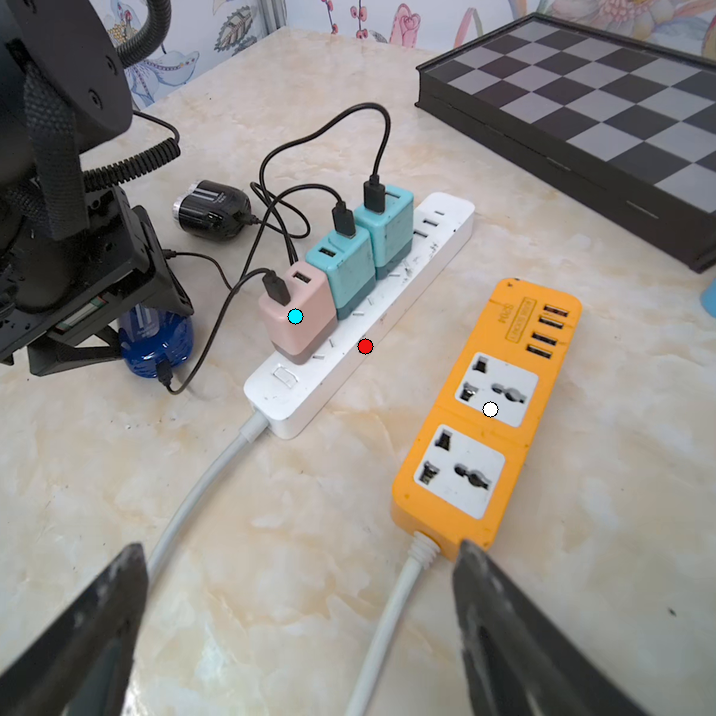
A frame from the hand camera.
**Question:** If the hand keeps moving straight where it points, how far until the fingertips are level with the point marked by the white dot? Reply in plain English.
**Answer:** 4.5 in along the approach axis.

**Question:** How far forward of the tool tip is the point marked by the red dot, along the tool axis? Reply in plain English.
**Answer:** 7.2 in in the pointing direction.

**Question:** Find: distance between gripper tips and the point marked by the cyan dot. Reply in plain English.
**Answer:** 5.8 in from the fingertips.

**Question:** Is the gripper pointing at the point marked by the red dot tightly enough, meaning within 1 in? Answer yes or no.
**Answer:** No

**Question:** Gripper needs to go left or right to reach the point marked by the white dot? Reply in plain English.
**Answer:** The point marked by the white dot? right.

